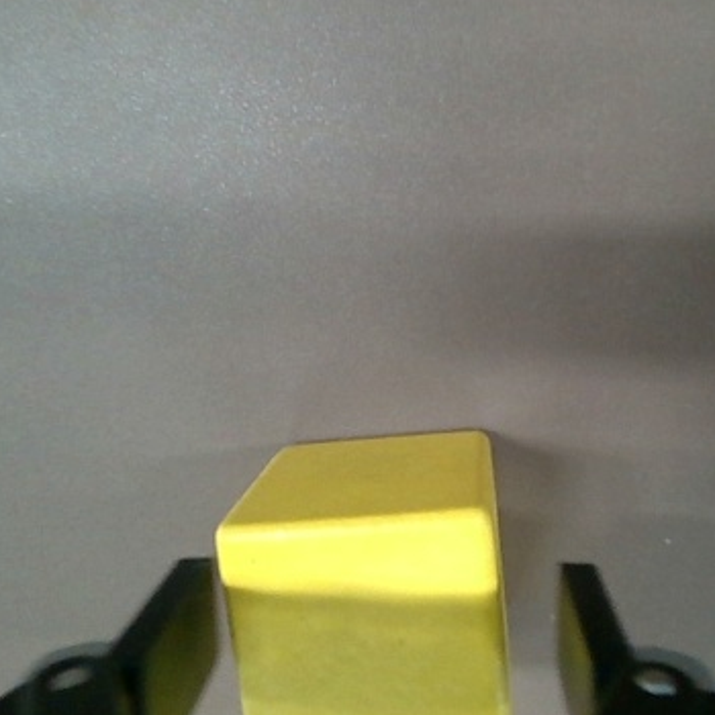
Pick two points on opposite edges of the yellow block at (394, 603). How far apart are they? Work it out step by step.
Actual span ≈ 4.8 cm
Edges: (229, 617), (502, 595)
Apparent span = sqrt((502 - 229)^2 + (617 - 595)^2) = 274 px
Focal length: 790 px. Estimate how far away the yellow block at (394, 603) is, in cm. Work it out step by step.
Depth = focal length * actual span / apparent span = 790 * 4.8 / 274 = 13.8 cm
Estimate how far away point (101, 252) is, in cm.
18.1
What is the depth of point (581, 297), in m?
0.177
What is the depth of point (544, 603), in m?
0.189
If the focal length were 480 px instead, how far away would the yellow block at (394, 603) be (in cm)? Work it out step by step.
Depth = focal length * actual span / apparent span = 480 * 4.8 / 274 = 8.4 cm
